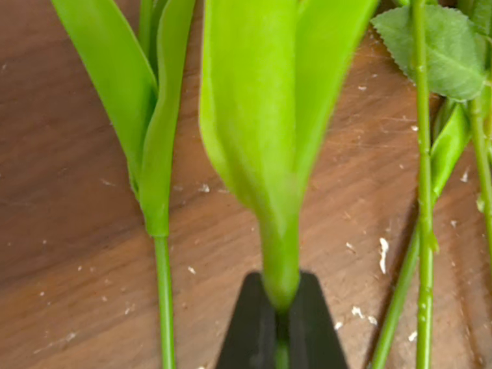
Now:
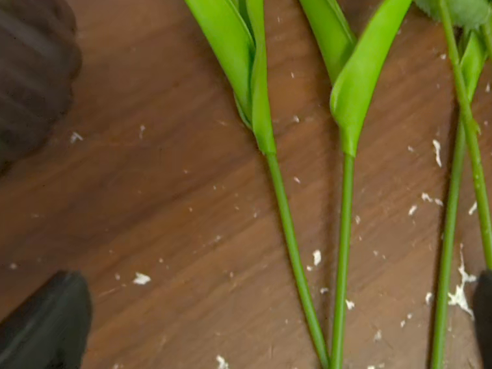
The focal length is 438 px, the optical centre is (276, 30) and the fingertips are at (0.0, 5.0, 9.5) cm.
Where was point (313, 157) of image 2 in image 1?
[219, 242]
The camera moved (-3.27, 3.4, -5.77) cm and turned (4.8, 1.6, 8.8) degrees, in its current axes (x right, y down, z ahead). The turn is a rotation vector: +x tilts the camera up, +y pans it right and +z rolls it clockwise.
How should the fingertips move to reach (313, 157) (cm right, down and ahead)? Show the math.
Match in image 1: (219, 242)
Lens distortion: small
Corrected for the turn = (219, 242) rotated by (-4.8, -1.6, -8.8) degrees = (241, 298)
Shift in y = 298 − 157 = 141 px
Pixels from centre = 298 − 30 = 268 px
Depth = (focal length × move down − pixels from centre × move ahead) / shift = (438 × 3.4 − 268 × (-5.77)) / 141 = (1489.2 − (-1546.36)) / 141 = 3035.56 / 141 = 21.5 cm
Right of the camera ≈ 1.8 cm
Down from the camera ≈ 5.8 cm
Offset = (right, down, depth) − fingertips = (1.8, 5.8, 21.5) − (0.0, 5.0, 9.5) = (1.8, 0.8, 12.0) cm
Would closing now pinch that exact spot? no
